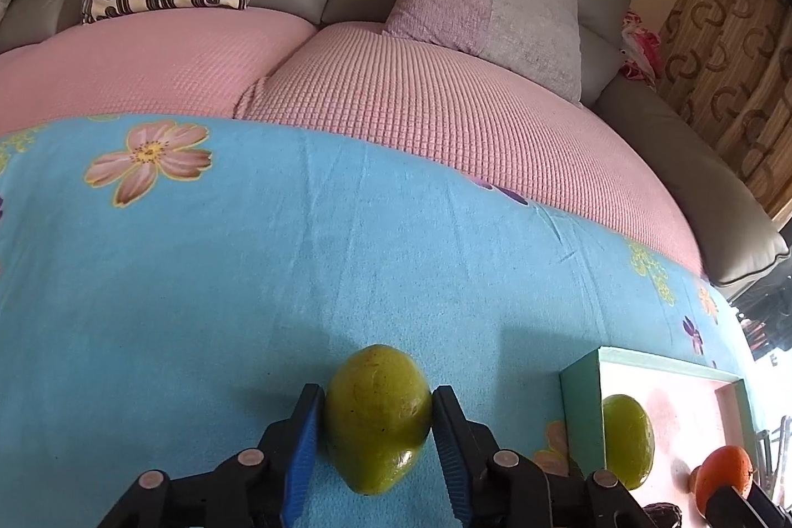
Which way, right or left, would the large green pear-shaped fruit located at column 379, row 410 travel in the picture if someone kicked it straight away from the smaller green fruit located at column 628, row 432?

Left

If someone blew on the smaller green fruit located at column 628, row 432 from the side facing the middle of the photo, which way would it drift in the image, left or right?

Right

